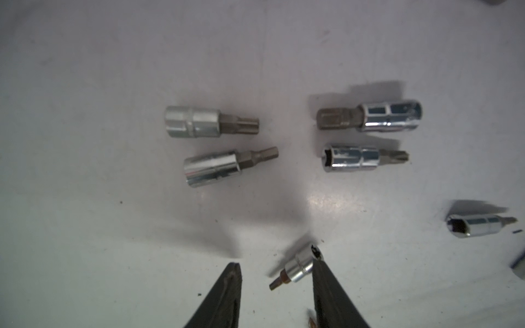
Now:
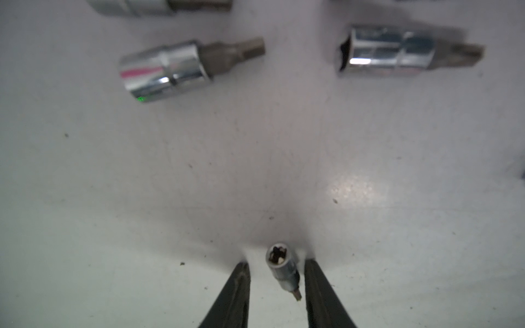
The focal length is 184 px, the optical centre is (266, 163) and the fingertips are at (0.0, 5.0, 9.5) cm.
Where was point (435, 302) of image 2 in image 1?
[399, 310]
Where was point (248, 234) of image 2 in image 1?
[256, 267]
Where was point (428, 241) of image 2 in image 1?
[389, 265]
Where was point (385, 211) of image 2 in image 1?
[358, 246]
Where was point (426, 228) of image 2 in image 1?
[387, 256]
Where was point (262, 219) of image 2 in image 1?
[268, 256]
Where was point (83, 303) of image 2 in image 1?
out of view
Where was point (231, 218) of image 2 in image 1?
[244, 256]
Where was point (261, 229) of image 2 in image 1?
[266, 263]
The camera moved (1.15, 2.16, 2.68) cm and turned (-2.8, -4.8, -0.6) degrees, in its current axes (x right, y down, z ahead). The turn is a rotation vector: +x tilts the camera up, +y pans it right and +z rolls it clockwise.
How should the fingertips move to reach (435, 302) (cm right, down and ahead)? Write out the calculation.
Same point in image 1: (399, 310)
Lens distortion: small
Corrected for the turn = (399, 310) rotated by (2.8, 4.8, 0.6) degrees = (417, 306)
Disparity in x = 417 - 435 = -18 px
Pixels from centre = 417 - 266 = 151 px
Depth = (focal length * move right - pixels from centre * move ahead) / disparity = (184 * 1.15 - 151 * 2.68) / (-18) = (211.6 - 404.68) / (-18) = -193.08 / (-18) = 10.7 cm
Right of the camera: about 9.8 cm
Down from the camera: about 7.6 cm
From the fingertips = (right, down, depth) - fingertips = (9.8, 7.6, 10.7) - (0.0, 5.0, 9.5) = (9.8, 2.6, 1.2) cm
Between the fingers? no
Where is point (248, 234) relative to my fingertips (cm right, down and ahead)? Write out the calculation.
Same point in image 1: (256, 267)
Lens distortion: small
Corrected for the turn = (256, 267) rotated by (2.8, 4.8, 0.6) degrees = (270, 255)
Disparity in x = 270 - 248 = 22 px
Pixels from centre = 270 - 266 = 4 px
Depth = (focal length * move right - pixels from centre * move ahead) / disparity = (184 * 1.15 - 4 * 2.68) / 22 = (211.6 - 10.72) / 22 = 200.88 / 22 = 9.1 cm
Right of the camera: about -0.9 cm
Down from the camera: about 3.3 cm
From the fingertips = (right, down, depth) - fingertips = (-0.9, 3.3, 9.1) - (0.0, 5.0, 9.5) = (-0.9, -1.7, -0.4) cm
Between the fingers? maybe
